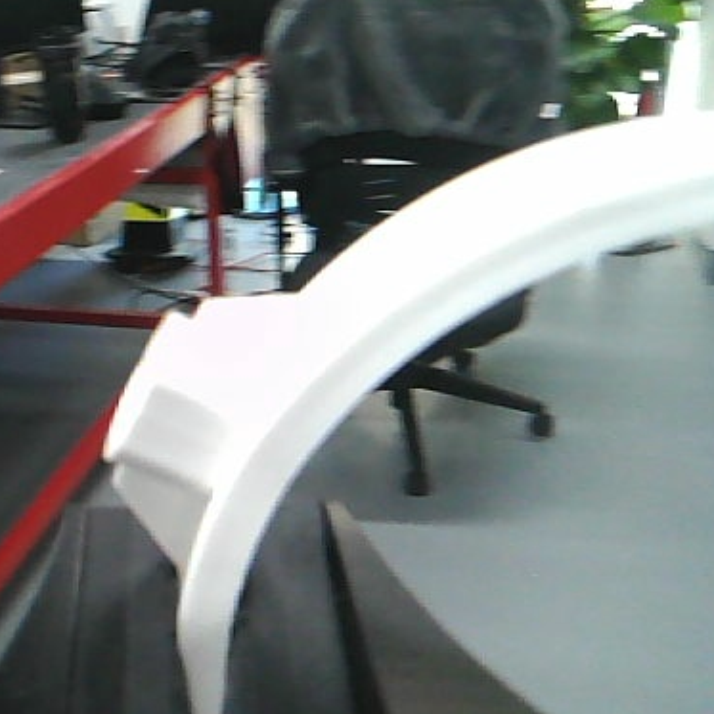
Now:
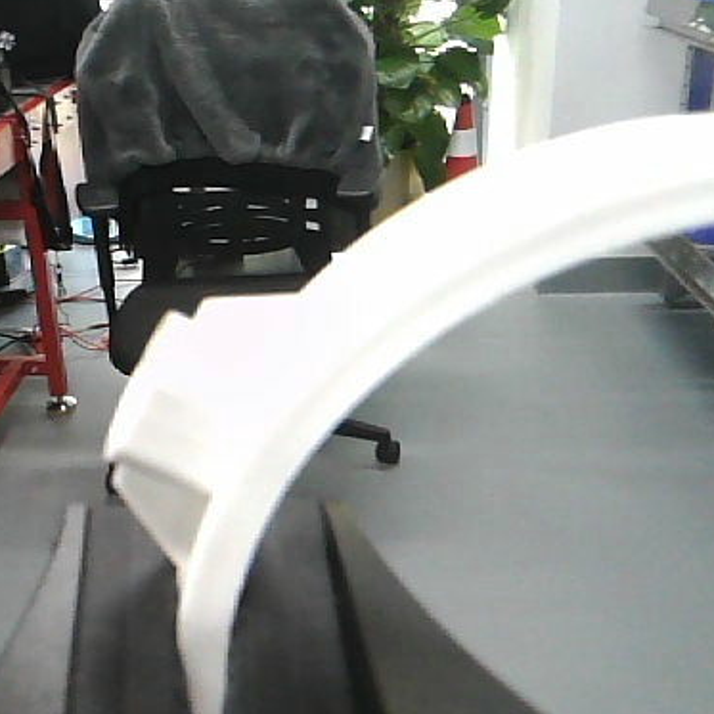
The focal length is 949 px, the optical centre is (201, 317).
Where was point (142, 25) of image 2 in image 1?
[336, 2]
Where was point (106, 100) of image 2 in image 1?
[294, 73]
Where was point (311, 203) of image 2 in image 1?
hidden
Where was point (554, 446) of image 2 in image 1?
out of view
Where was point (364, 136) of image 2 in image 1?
[544, 114]
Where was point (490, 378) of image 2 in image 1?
[656, 364]
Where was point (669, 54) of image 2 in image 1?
out of view
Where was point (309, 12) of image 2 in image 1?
out of view
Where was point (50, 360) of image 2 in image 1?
hidden
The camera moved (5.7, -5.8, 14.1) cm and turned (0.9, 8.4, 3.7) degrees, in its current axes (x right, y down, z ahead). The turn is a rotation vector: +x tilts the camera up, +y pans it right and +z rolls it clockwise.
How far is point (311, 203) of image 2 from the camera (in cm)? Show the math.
Same point in image 1: hidden, so can't triangulate
Depth ≈ 199.7 cm
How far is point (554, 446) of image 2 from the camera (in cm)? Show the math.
Same point in image 1: out of view, so can't triangulate
Depth ≈ 201.8 cm
